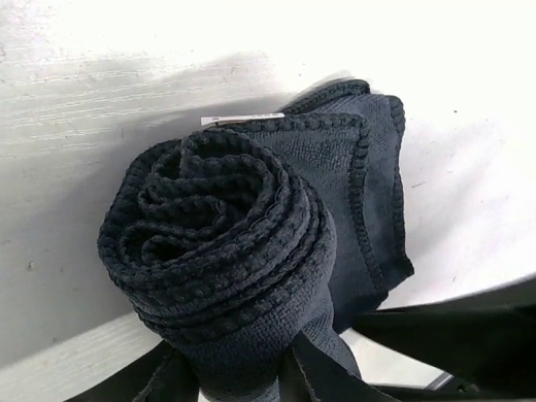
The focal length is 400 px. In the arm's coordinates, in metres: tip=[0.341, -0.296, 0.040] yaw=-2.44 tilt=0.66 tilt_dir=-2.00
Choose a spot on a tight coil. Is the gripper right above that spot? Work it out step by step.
Tight coil: pixel (215, 231)
Spot straight below the gripper: (208, 283)
Gap right in the image: about -0.016 m
Gap up in the image: about 0.049 m
Image right, in the arm's axes = (cos(yaw), sin(yaw)) = (cos(-2.44), sin(-2.44)) = (-0.764, -0.645)
Image up, in the arm's axes = (-sin(yaw), cos(yaw)) = (0.645, -0.764)
Move = gap right * image right + gap up * image up = -0.016 * (-0.764, -0.645) + 0.049 * (0.645, -0.764) = (0.044, -0.027) m
Goal = tip + move = (0.341, -0.296) + (0.044, -0.027) = (0.385, -0.323) m
Distance to move = sqrt(0.044^2 + (-0.027)^2) = 0.052 m
Lined up (within 0.02 m)? 0.052 >= 0.02, so no
